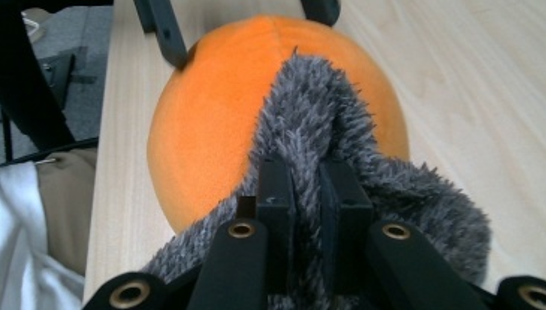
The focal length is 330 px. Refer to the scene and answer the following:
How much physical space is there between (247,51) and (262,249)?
9.5 cm

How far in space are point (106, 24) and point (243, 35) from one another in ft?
5.129

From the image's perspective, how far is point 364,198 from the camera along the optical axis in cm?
7.2

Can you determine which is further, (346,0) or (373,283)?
(346,0)

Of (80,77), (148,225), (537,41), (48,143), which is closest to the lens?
(148,225)

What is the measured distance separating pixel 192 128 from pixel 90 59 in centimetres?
143.3

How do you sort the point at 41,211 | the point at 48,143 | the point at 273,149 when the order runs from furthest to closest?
1. the point at 48,143
2. the point at 41,211
3. the point at 273,149

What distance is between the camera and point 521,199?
19.0 cm

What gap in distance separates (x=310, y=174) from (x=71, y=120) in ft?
4.214

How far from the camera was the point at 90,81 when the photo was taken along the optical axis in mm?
1239

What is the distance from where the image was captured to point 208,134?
0.122 metres

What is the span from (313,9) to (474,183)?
140mm

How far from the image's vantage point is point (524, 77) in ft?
0.788

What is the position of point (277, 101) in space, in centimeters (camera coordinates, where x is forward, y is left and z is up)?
(9.7, -0.1, 1.6)

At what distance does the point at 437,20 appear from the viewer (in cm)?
28.1

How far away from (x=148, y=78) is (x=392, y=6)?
225 mm

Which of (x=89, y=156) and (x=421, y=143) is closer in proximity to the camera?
(x=421, y=143)

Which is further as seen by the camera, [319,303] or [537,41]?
[537,41]

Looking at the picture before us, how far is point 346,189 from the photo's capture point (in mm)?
76

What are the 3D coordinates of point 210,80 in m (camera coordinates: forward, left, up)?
(0.136, 0.026, 0.032)

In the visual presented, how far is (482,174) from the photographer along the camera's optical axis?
0.201m

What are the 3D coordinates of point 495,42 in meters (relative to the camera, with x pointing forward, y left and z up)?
(0.261, -0.178, 0.090)

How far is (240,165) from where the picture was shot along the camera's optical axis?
112mm
